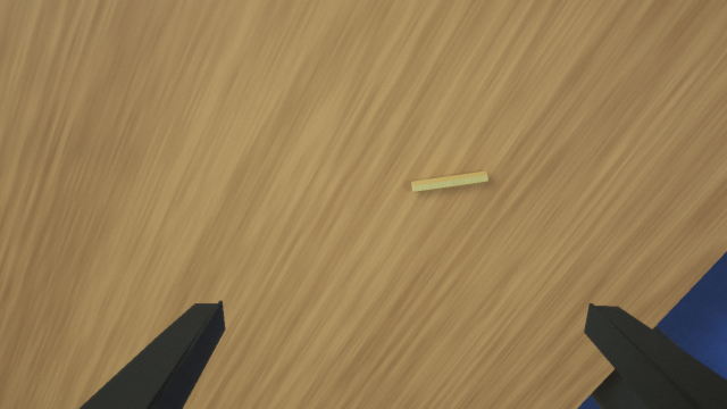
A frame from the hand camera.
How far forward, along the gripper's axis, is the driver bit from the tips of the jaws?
0.170 metres
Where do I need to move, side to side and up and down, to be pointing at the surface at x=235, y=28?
left: 0.083 metres and up: 0.079 metres
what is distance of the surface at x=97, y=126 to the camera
0.257 metres
